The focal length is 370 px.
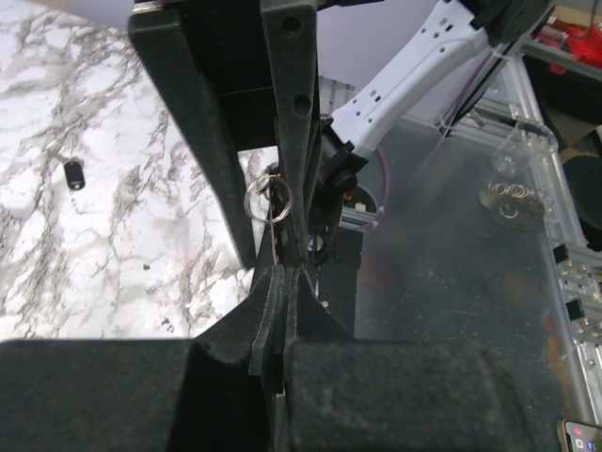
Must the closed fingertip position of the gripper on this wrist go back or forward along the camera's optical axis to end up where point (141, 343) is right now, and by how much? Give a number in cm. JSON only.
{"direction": "back", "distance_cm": 11.5}

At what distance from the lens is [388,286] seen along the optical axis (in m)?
0.564

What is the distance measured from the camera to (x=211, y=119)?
167 millimetres

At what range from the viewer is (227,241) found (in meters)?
0.536

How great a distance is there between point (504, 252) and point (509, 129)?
0.361m

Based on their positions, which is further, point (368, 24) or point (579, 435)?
point (368, 24)

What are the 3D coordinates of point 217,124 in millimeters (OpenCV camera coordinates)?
(-41, -50, 174)

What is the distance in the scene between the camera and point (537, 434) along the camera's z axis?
1.671 feet

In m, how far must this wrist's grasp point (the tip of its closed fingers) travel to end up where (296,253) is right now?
0.015

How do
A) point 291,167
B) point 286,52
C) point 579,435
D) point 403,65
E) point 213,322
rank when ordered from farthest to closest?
1. point 579,435
2. point 213,322
3. point 403,65
4. point 291,167
5. point 286,52

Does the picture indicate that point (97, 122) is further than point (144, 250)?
Yes

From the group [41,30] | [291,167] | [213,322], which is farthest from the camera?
[41,30]

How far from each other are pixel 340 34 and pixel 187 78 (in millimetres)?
631

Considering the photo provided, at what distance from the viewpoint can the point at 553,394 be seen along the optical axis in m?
0.546

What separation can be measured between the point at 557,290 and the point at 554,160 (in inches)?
13.11

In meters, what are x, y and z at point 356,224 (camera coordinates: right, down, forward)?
(0.085, -0.010, 0.609)

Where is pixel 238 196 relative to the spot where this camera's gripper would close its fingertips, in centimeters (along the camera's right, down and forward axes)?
(-2.8, -3.7, 4.7)

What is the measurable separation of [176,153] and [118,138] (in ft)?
0.300

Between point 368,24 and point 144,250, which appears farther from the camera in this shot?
point 368,24

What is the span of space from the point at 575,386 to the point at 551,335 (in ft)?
0.255

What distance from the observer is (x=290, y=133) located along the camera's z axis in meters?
0.161

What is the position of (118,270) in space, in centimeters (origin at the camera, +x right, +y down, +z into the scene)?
(-24.1, 5.2, 47.5)

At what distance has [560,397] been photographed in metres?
0.546

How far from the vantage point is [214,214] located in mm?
552

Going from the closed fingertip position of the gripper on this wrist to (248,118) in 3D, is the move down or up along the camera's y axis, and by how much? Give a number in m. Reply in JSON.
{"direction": "up", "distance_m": 0.080}

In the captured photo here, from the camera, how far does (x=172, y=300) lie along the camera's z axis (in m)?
0.473

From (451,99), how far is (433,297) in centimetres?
41.8
